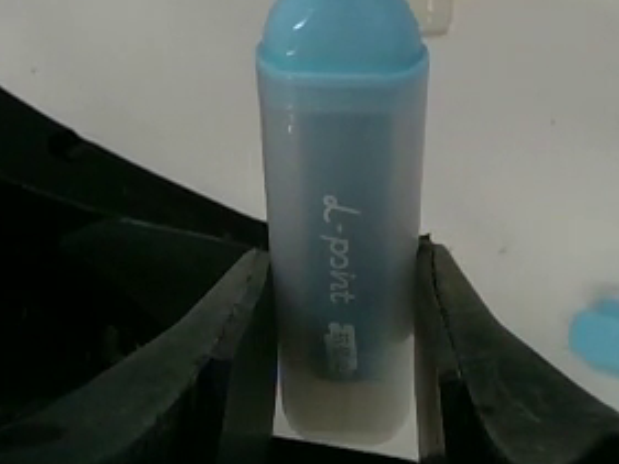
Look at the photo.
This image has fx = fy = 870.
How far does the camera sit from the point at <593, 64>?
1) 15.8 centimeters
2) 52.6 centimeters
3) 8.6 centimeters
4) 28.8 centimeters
4) 28.8 centimeters
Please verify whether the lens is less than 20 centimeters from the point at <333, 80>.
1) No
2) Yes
2) Yes
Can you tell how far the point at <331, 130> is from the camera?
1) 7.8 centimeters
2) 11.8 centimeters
2) 11.8 centimeters
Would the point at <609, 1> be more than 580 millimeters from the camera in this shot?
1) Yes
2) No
2) No
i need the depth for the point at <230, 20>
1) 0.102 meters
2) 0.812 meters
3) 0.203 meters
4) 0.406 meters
4) 0.406 meters
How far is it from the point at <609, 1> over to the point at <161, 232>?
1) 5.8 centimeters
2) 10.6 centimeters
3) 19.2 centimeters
3) 19.2 centimeters
